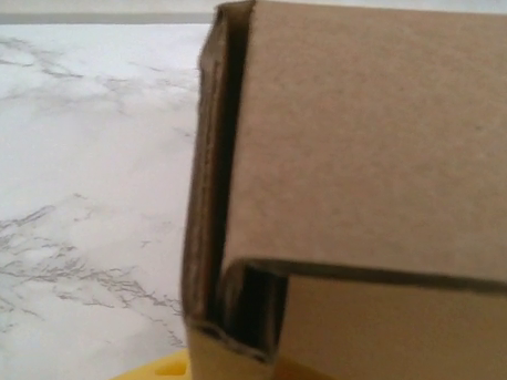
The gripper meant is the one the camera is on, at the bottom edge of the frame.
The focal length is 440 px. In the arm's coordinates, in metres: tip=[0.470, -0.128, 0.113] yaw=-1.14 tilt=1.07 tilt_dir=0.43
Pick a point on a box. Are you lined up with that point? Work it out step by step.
Box: at (384, 222)
Going straight down, the gripper lands at: (228, 374)
Error right in the image ≈ 0.016 m
Error up in the image ≈ 0.002 m
Image right, in the arm's axes = (cos(yaw), sin(yaw)) = (cos(-1.14), sin(-1.14)) = (0.418, -0.909)
Image up, in the arm's axes = (-sin(yaw), cos(yaw)) = (0.909, 0.418)
Move = error right × image right + error up × image up = 0.016 × (0.418, -0.909) + 0.002 × (0.909, 0.418) = (0.009, -0.014) m
Target = tip + move = (0.470, -0.128) + (0.009, -0.014) = (0.479, -0.142) m
Length of the move = √(0.009² + (-0.014)²) = 0.017 m
Lined up (within 0.02 m)? 0.017 < 0.02, so yes
